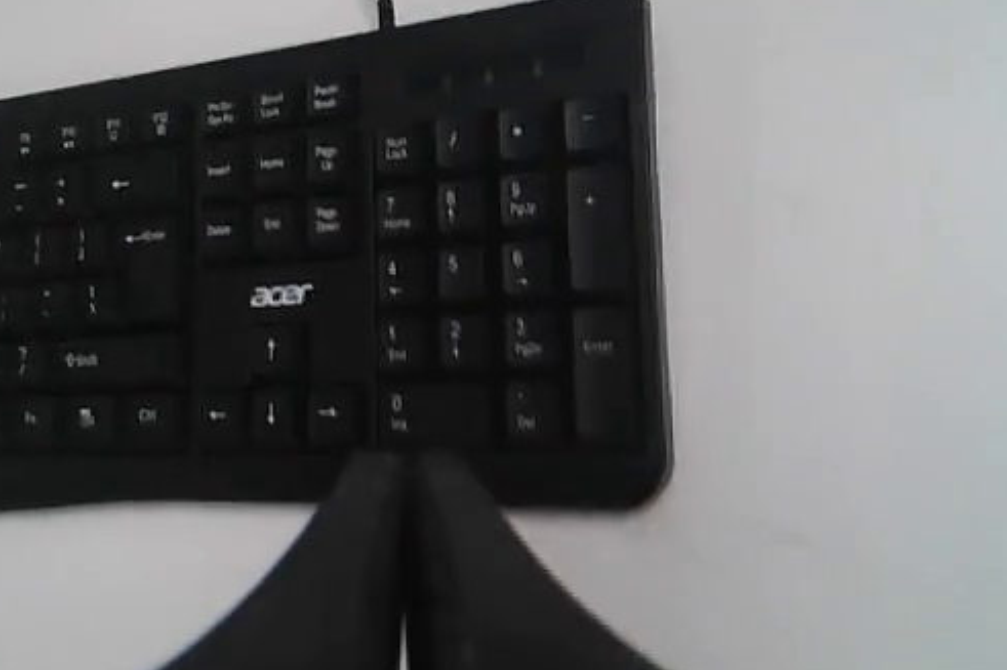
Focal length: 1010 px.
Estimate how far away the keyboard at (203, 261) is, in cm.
33.2
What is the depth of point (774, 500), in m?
0.263
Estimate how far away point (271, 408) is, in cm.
30.6
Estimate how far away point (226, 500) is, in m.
0.315
